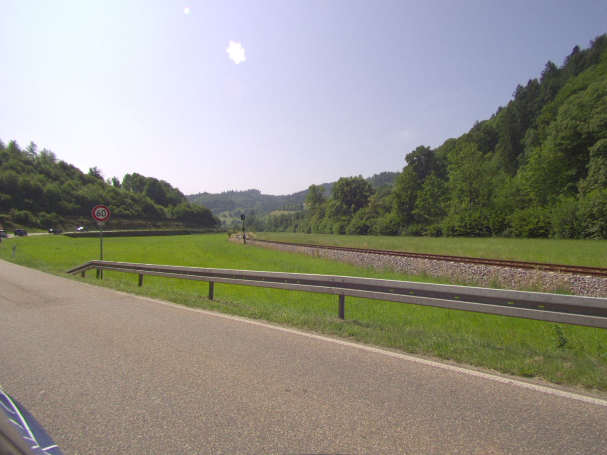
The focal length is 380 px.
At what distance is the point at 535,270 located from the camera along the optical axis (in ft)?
46.7

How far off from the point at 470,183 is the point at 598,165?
129ft

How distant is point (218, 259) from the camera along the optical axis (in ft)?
96.4

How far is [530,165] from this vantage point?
53.1 metres

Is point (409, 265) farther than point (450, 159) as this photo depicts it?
No

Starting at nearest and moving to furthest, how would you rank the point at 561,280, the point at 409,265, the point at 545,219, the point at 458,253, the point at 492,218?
the point at 561,280 < the point at 409,265 < the point at 458,253 < the point at 545,219 < the point at 492,218

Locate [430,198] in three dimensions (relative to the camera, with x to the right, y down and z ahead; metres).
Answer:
(25.03, -5.44, 73.13)

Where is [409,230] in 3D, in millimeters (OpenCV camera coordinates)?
(21120, 656, 74559)

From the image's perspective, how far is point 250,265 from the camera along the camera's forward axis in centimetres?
2315

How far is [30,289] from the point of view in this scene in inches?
459

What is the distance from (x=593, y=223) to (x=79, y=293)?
166 ft

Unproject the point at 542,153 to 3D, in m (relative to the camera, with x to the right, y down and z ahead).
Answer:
(33.90, -10.15, 52.19)

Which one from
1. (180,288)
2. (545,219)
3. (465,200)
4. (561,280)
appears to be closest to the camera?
(561,280)

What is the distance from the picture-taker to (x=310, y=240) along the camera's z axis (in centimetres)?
4901

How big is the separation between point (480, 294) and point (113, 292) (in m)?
11.2

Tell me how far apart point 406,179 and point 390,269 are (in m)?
62.1

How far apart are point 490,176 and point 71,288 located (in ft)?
213

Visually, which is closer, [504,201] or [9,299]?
[9,299]

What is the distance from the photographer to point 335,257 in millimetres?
28513

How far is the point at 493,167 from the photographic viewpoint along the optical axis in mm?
63225

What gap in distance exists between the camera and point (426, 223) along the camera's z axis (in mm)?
75004

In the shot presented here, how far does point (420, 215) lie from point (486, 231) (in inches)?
636

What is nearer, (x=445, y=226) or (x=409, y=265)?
(x=409, y=265)
